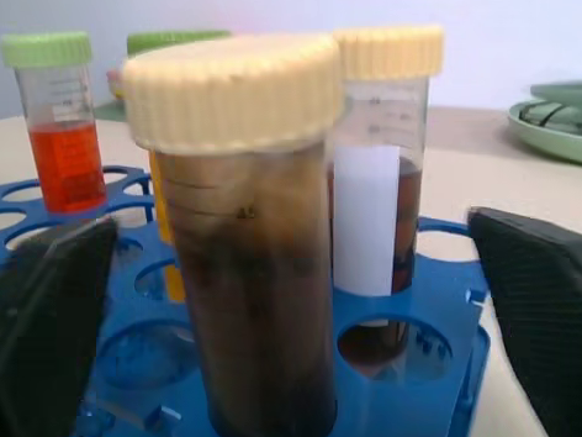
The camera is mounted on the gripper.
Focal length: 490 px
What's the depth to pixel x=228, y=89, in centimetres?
6.1 cm.
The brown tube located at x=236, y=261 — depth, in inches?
3.1 in.
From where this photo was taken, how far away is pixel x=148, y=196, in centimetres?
22.6 cm.
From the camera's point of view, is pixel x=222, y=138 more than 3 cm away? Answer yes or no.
Yes.
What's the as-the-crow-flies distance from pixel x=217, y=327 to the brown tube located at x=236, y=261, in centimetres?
1.6 cm.
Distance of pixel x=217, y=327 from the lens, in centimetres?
8.8 cm.
